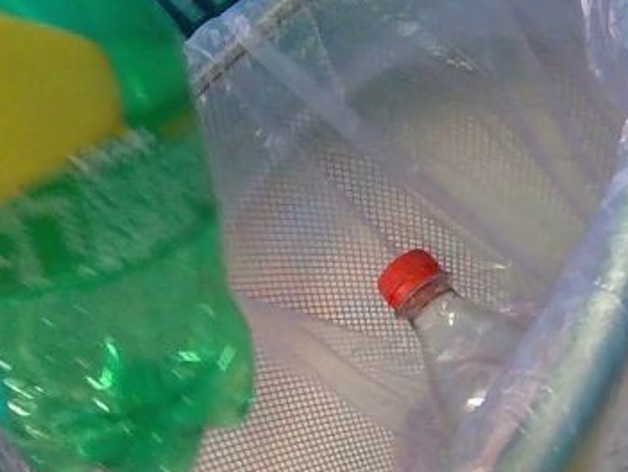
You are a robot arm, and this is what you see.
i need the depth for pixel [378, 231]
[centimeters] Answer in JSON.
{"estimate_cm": 31.9}
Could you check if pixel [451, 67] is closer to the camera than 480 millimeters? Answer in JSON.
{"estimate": true}
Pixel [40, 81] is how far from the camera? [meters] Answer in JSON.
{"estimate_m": 0.109}
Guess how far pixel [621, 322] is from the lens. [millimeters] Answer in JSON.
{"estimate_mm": 75}
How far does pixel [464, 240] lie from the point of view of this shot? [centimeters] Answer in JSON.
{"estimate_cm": 30.1}
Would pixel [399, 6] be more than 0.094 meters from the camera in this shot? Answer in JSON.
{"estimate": true}
